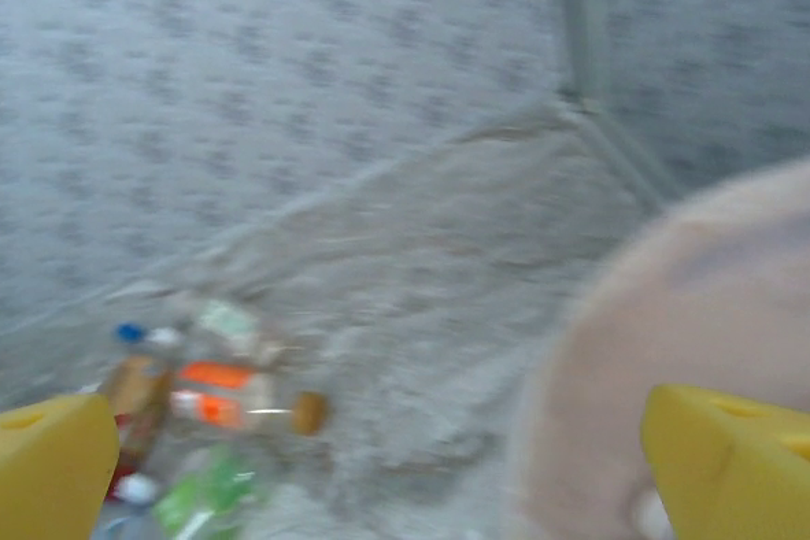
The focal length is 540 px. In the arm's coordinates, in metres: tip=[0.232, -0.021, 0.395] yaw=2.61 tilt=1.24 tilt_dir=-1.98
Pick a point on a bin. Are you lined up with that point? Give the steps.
Bin: pixel (701, 335)
Going straight down, the gripper lands: below the picture
Gap right in the picture ≈ 0.094 m
Gap up in the picture ≈ 0.082 m
Picture right, in the arm's axes = (cos(yaw), sin(yaw)) = (cos(2.61), sin(2.61)) = (-0.862, 0.507)
Picture up, in the arm's axes = (-sin(yaw), cos(yaw)) = (-0.507, -0.862)
Move = gap right * picture right + gap up * picture up = 0.094 * (-0.862, 0.507) + 0.082 * (-0.507, -0.862) = (-0.123, -0.023) m
Target = tip + move = (0.232, -0.021) + (-0.123, -0.023) = (0.109, -0.044) m
Length of the move = sqrt((-0.123)^2 + (-0.023)^2) = 0.125 m
Lined up (within 0.02 m)? 0.125 >= 0.02, so no
